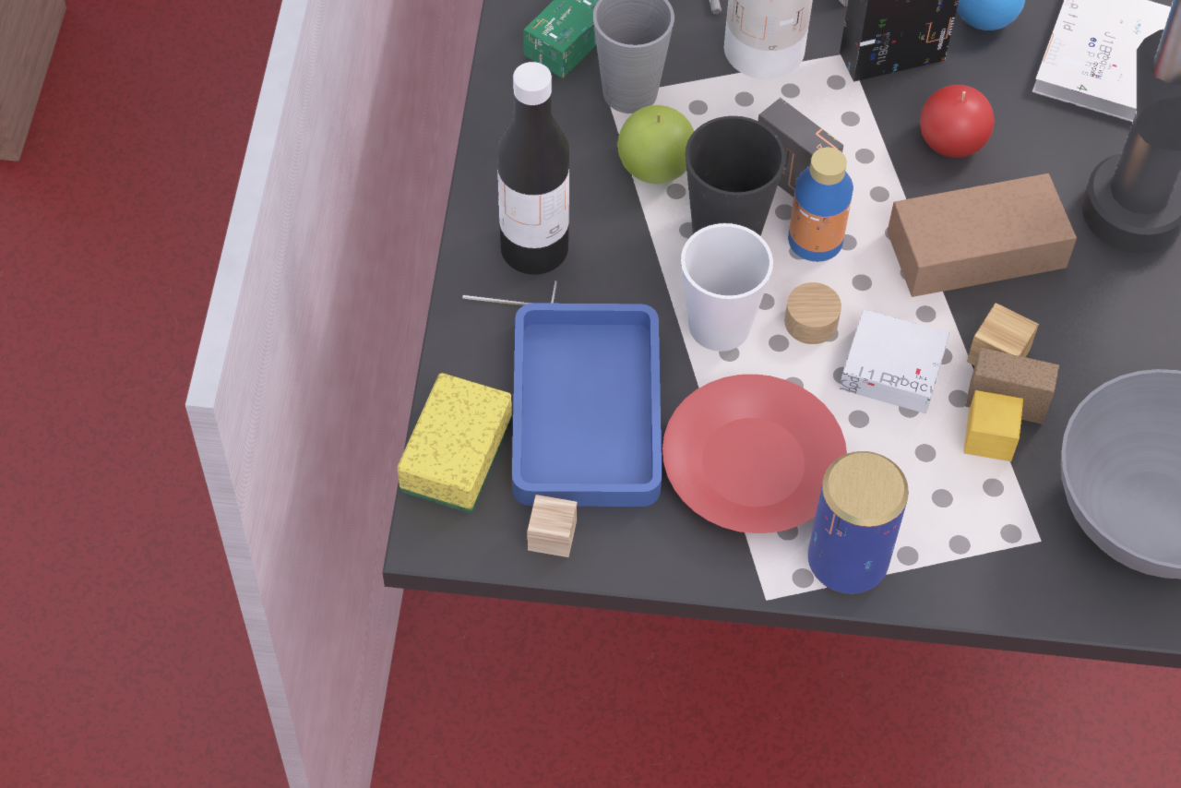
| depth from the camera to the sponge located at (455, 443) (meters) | 1.79 |
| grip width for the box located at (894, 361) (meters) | 0.07 |
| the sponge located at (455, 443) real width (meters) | 0.07 |
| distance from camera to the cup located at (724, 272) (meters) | 1.88 |
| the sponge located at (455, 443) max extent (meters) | 0.11 |
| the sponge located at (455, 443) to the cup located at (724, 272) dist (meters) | 0.28 |
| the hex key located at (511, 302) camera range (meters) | 1.90 |
